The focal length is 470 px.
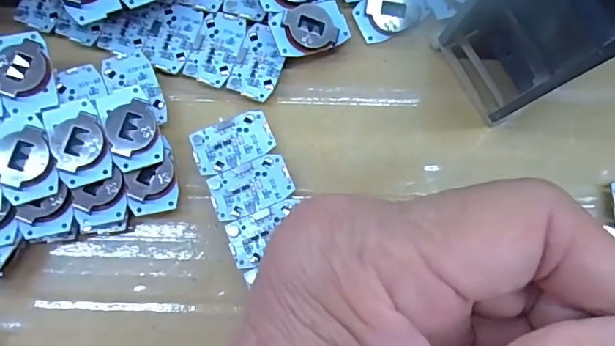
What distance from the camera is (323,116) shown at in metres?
0.18

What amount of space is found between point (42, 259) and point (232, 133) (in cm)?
8.4

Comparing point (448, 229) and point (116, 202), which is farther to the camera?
point (116, 202)

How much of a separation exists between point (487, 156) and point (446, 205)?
0.295ft

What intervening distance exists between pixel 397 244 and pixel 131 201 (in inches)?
4.33

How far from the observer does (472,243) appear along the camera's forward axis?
0.304 feet

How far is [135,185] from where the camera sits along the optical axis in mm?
166

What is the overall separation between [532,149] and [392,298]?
0.384 feet

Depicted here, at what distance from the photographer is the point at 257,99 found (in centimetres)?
17.9

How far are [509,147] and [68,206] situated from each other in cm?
16.2

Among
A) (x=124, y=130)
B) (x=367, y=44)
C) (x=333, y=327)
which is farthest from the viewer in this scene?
(x=367, y=44)

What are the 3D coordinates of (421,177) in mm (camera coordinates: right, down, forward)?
(43, 2, 175)

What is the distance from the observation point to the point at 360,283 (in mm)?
89

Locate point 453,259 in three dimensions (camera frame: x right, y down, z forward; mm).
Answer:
(29, 17, 91)

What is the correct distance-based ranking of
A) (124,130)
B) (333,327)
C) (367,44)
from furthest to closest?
1. (367,44)
2. (124,130)
3. (333,327)

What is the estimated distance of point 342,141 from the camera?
180 mm

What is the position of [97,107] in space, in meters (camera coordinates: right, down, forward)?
(-0.075, -0.023, 0.167)

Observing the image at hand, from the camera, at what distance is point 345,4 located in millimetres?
185

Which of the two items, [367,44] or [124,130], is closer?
[124,130]

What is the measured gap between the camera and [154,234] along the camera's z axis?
172mm

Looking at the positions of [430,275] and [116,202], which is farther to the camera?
[116,202]

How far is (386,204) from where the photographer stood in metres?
0.10

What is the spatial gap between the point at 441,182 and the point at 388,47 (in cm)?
5.8
